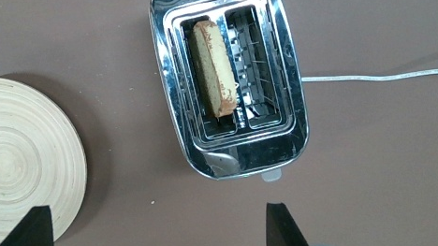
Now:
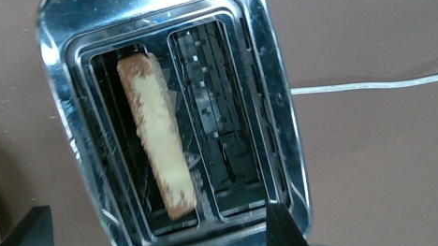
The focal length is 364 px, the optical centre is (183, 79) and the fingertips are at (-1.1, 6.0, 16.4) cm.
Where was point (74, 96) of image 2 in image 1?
[168, 44]
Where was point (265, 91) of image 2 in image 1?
[279, 47]
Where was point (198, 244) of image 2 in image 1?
[235, 143]
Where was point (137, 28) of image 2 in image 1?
[207, 6]
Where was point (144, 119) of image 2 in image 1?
[212, 46]
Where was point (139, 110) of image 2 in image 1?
[209, 42]
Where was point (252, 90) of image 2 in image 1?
[271, 46]
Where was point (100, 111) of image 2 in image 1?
[182, 55]
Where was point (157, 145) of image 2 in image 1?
[218, 60]
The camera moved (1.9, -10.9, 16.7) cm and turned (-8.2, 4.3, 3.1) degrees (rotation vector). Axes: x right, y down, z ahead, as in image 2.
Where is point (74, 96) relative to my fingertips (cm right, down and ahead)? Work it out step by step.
Match in image 1: (168, 44)
Lens distortion: small
Corrected for the turn = (168, 44) rotated by (8.2, -4.3, -3.1) degrees = (136, -8)
Parallax in y = -8 − 96 = -104 px
Pixels from centre = -8 − 79 = -87 px
Depth = (focal length × move down − pixels from centre × move ahead) / parallax = (364 × (-10.9) − (-87) × 16.7) / (-104) = (-3967.6 − (-1452.9)) / (-104) = -2514.7 / (-104) = 24.2 cm
Right of the camera = (x − centre x) × depth / focal length = (74 − 183) × 24.2 / 364 = -7.2 cm
Down from the camera = (y − centre y) × depth / focal length = (96 − 79) × 24.2 / 364 = 1.1 cm
From the fingertips = (right, down, depth) − fingertips = (-7.2, 1.1, 24.2) − (-1.1, 6.0, 16.4) = (-6.1, -4.9, 7.8) cm
Between the fingers? no
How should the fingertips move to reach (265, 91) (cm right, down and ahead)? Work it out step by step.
Match in image 1: (279, 47)
Lens distortion: small
Corrected for the turn = (279, 47) rotated by (8.2, -4.3, -3.1) degrees = (249, -10)
Parallax in y = -10 − 91 = -101 px
Pixels from centre = -10 − 79 = -89 px
Depth = (focal length × move down − pixels from centre × move ahead) / parallax = (364 × (-10.9) − (-89) × 16.7) / (-101) = (-3967.6 − (-1486.3)) / (-101) = -2481.3 / (-101) = 24.6 cm
Right of the camera = (x − centre x) × depth / focal length = (265 − 183) × 24.6 / 364 = 5.5 cm
Down from the camera = (y − centre y) × depth / focal length = (91 − 79) × 24.6 / 364 = 0.8 cm
From the fingertips = (right, down, depth) − fingertips = (5.5, 0.8, 24.6) − (-1.1, 6.0, 16.4) = (6.6, -5.2, 8.2) cm
Between the fingers? no
